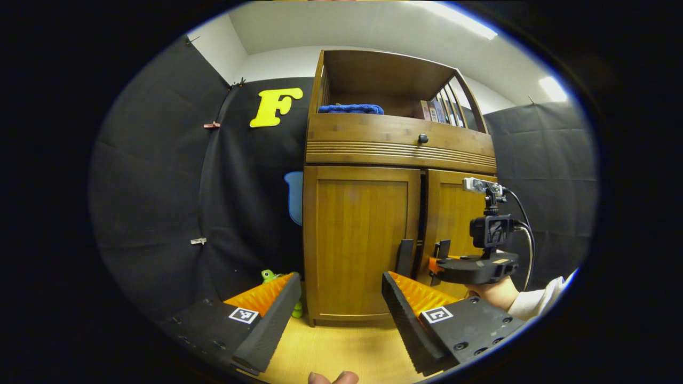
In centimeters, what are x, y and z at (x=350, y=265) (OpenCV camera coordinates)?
(2.4, 20.8, 40.6)

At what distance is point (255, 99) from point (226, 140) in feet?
1.255

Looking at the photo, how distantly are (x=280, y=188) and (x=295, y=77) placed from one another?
89.7 centimetres

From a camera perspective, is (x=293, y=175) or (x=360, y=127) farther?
(x=293, y=175)

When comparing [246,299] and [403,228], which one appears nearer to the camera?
[246,299]

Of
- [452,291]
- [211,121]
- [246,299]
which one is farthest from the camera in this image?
[211,121]

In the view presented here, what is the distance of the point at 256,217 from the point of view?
0.895 m

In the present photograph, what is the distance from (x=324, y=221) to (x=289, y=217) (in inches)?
22.28

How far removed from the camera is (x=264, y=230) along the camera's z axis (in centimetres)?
89.7

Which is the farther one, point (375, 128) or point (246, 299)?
point (375, 128)

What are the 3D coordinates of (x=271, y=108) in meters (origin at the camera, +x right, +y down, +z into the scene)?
(-0.444, -0.629, 0.901)

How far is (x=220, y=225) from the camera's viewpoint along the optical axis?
830 millimetres

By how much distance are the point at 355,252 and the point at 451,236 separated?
279 mm

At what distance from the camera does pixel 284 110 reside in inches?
35.57

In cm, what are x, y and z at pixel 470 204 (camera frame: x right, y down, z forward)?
(37.3, 3.0, 39.1)

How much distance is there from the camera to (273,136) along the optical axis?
0.902m

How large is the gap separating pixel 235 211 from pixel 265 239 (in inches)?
10.50

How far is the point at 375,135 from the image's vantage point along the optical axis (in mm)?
398

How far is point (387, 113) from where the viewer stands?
828mm

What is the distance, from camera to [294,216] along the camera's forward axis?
0.913 metres

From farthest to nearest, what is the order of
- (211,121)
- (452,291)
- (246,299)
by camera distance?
(211,121) → (452,291) → (246,299)

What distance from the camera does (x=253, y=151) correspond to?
896 millimetres

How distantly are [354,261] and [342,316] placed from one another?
24.5cm
